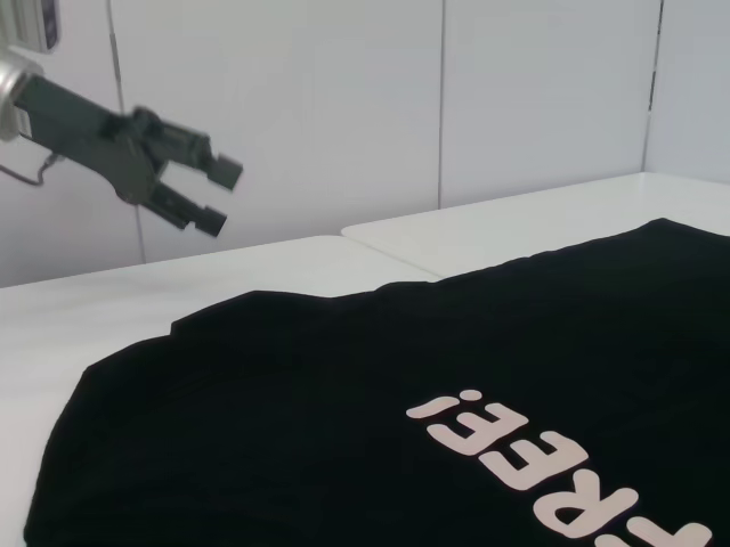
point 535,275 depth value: 25.8 inches
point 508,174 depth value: 39.4 inches
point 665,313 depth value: 21.9 inches
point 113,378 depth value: 17.8 inches
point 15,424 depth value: 16.5 inches
